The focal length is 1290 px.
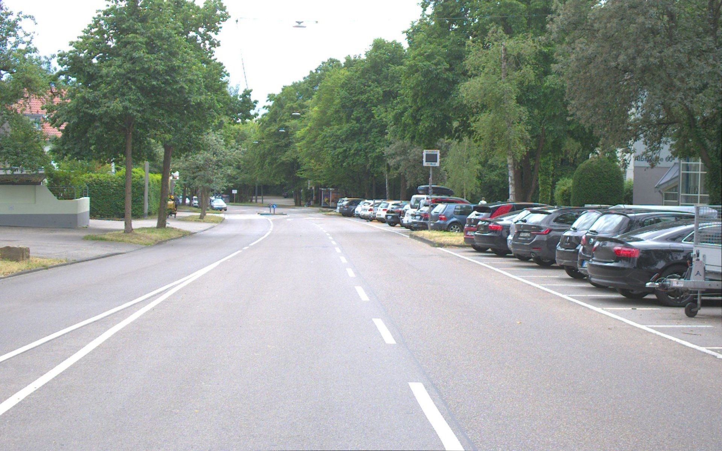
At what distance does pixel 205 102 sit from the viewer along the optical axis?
4442 centimetres

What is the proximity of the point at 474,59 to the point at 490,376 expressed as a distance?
150ft

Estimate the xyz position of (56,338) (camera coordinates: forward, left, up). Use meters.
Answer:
(14.38, 3.37, -1.30)

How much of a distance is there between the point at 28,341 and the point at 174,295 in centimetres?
650

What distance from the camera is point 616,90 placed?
31.4 metres

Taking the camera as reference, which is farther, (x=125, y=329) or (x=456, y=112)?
(x=456, y=112)

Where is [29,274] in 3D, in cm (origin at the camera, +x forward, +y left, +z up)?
(2580, 659, -106)

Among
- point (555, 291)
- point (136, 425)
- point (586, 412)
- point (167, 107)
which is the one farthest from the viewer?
point (167, 107)

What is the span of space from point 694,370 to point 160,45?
114 ft

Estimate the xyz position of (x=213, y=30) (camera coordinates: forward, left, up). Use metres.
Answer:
(54.55, 6.14, 8.03)

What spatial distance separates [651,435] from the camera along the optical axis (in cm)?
872

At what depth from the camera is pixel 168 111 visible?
1820 inches

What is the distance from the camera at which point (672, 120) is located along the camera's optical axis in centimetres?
3510

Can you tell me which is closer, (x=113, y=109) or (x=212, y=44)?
(x=113, y=109)

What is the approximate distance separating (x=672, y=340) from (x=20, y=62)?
43468mm

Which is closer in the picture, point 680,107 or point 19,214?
point 680,107

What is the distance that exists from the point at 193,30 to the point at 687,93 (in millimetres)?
21790

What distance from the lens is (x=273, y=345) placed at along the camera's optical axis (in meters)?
13.8

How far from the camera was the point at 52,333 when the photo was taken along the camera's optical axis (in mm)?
14948

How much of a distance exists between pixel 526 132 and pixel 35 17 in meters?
21.6

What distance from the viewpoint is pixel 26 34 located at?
53697mm

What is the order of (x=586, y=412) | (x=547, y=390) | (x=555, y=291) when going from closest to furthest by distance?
(x=586, y=412), (x=547, y=390), (x=555, y=291)

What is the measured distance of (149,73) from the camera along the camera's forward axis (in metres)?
43.4
